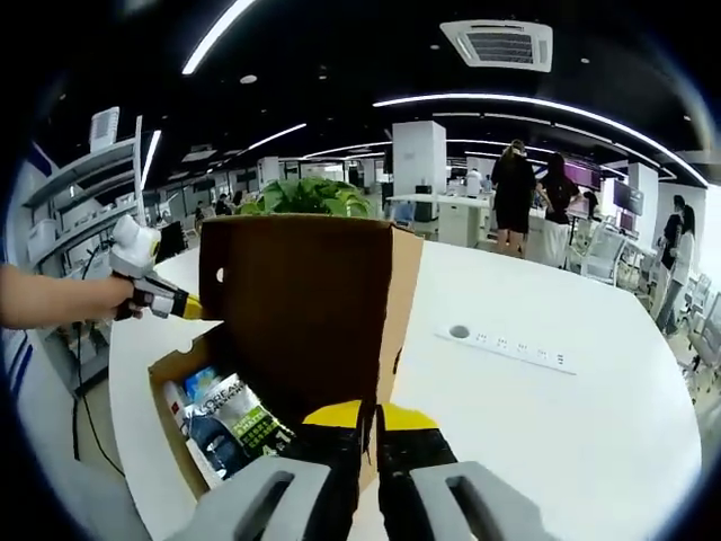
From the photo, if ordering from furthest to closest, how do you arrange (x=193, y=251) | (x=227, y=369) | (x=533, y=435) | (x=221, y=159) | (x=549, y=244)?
(x=221, y=159)
(x=549, y=244)
(x=193, y=251)
(x=227, y=369)
(x=533, y=435)

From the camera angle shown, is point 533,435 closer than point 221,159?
Yes

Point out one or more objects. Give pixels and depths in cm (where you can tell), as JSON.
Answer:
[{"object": "lid", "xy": [299, 303], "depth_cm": 22.0}, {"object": "white power strip", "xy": [514, 348], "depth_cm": 37.2}, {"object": "box", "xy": [169, 366]}]

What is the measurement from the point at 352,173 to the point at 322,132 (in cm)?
142.1

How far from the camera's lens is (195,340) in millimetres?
283

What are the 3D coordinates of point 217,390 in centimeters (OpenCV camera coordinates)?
(-18.1, 11.9, 22.5)

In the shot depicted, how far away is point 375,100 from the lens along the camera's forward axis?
330.7 cm

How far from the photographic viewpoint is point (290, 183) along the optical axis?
1.663 ft

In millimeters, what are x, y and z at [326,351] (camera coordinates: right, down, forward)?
(-38, 53, 205)

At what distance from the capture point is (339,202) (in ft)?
1.86

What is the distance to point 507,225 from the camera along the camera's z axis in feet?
7.50

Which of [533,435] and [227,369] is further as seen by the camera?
[227,369]

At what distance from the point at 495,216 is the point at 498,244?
0.33 m

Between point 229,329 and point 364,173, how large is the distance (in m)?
6.22

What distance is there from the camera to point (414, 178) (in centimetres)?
503.8

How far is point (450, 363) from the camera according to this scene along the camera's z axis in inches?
14.22

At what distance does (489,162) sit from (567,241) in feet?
14.89

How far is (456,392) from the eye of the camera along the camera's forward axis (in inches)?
12.00
